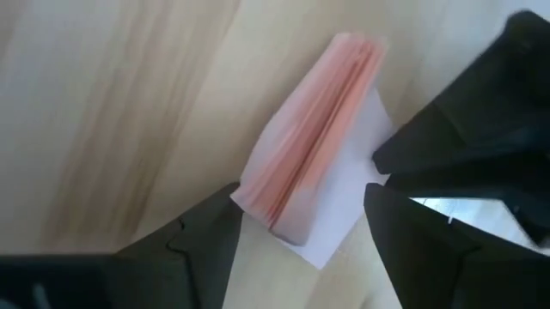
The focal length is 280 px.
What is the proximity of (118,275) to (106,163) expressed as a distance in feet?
0.178

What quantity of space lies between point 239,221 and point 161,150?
0.130 ft

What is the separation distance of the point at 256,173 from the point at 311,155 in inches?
0.90

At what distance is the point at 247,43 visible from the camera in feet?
0.298

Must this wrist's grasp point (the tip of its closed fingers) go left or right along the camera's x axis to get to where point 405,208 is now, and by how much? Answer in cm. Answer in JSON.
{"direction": "right", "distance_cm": 2.7}

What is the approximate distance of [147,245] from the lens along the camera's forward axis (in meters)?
0.061

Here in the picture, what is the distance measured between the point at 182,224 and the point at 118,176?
0.102 feet

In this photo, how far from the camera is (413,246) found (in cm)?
7.3

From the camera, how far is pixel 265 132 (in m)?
0.103

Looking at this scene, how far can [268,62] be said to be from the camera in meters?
0.096

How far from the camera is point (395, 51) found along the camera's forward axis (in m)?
0.119

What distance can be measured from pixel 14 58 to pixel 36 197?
3.8 cm

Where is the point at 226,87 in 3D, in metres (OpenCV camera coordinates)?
(-0.016, -0.022, 0.092)

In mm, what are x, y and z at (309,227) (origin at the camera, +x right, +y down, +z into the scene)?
(16, 32, 123)

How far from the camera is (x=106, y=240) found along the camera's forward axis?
0.090 metres

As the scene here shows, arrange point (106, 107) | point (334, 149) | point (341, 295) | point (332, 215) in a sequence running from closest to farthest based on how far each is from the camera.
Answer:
point (106, 107) < point (334, 149) < point (332, 215) < point (341, 295)

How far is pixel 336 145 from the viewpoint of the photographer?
0.111 metres

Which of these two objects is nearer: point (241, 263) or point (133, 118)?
point (133, 118)

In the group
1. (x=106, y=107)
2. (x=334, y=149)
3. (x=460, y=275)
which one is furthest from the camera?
(x=334, y=149)

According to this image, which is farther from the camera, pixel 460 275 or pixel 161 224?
pixel 161 224

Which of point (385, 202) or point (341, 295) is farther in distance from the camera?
point (341, 295)

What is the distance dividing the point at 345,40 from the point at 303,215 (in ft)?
0.231

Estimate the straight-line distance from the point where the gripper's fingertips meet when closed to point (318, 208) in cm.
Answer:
2.0

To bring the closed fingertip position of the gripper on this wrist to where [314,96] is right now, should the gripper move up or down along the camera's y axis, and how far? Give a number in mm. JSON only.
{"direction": "up", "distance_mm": 41}

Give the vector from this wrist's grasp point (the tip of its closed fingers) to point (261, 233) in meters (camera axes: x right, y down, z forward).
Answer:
(-0.016, 0.015, 0.008)

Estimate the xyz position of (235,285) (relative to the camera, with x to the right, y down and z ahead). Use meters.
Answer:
(-0.017, 0.056, 0.119)

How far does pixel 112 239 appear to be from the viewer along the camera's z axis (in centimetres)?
9.1
